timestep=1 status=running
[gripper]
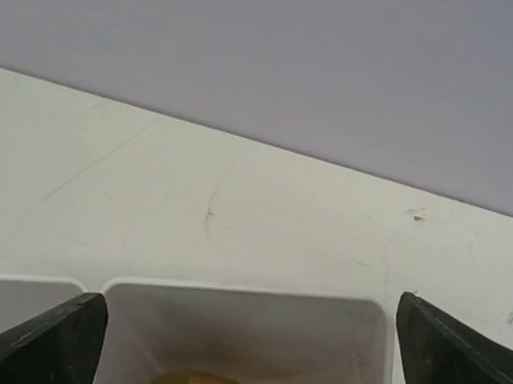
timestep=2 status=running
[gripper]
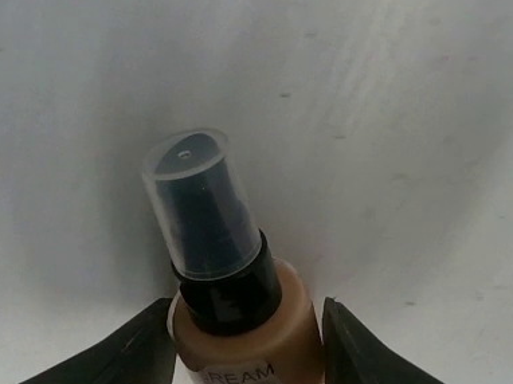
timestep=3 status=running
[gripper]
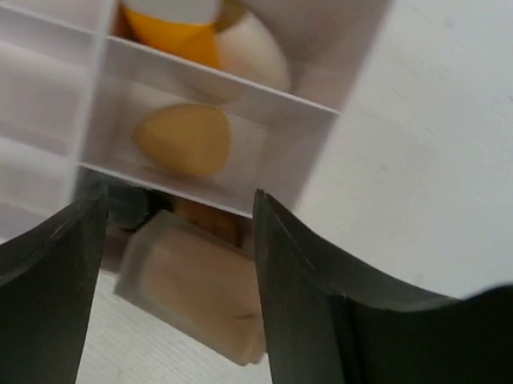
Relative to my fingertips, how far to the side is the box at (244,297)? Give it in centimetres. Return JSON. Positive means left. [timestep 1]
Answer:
{"left_cm": 0.2}
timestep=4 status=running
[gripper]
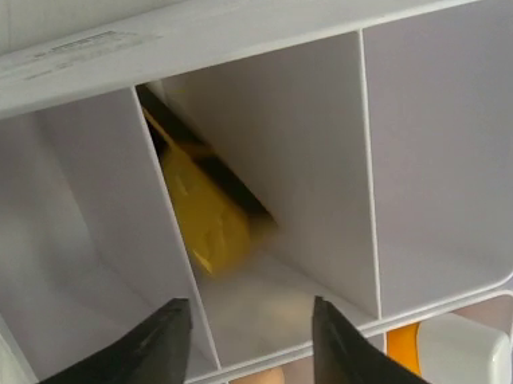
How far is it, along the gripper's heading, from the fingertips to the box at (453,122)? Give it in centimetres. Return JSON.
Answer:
{"result_cm": 5.6}
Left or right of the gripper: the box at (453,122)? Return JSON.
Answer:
{"result": "right"}
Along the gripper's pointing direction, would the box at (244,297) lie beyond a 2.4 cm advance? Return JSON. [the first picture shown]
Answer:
{"result": false}
